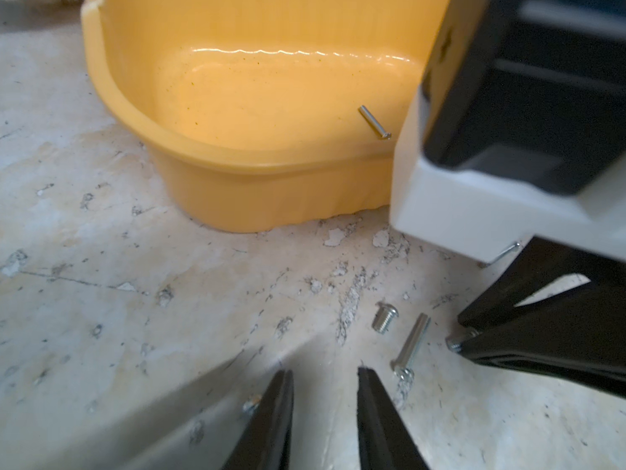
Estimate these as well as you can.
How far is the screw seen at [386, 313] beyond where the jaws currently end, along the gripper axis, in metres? 0.04 metres or so.
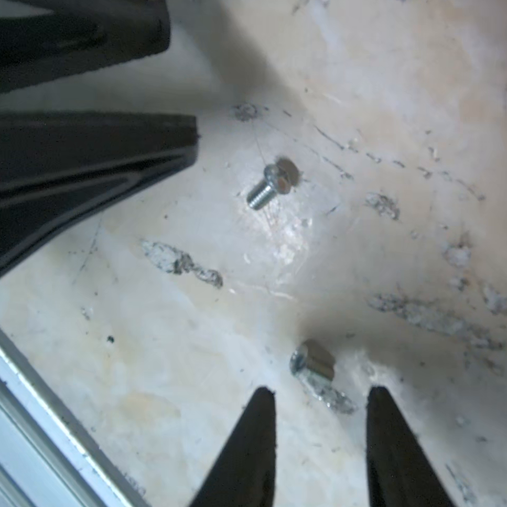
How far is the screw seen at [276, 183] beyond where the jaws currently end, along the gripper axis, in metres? 0.03 metres or so.
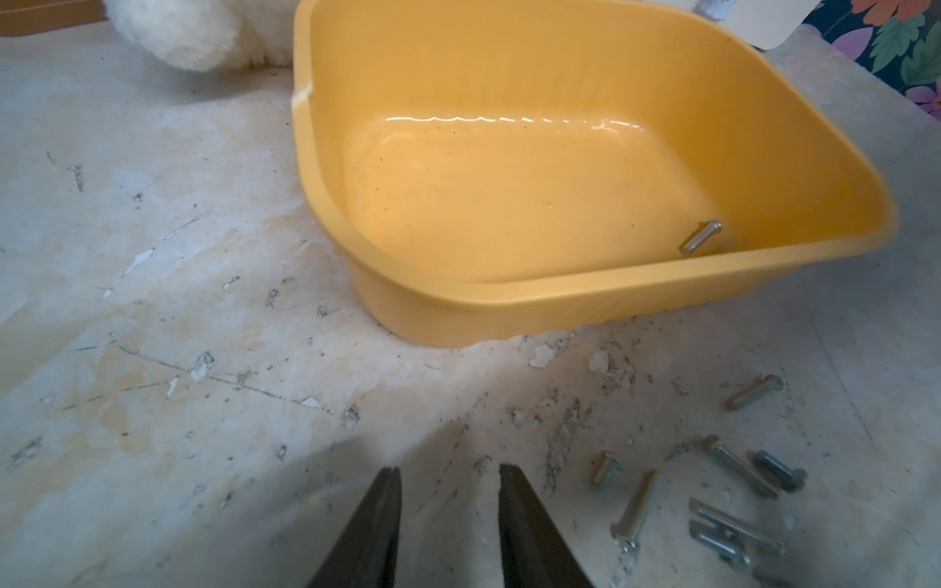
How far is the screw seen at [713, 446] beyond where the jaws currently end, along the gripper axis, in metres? 0.04 metres or so.
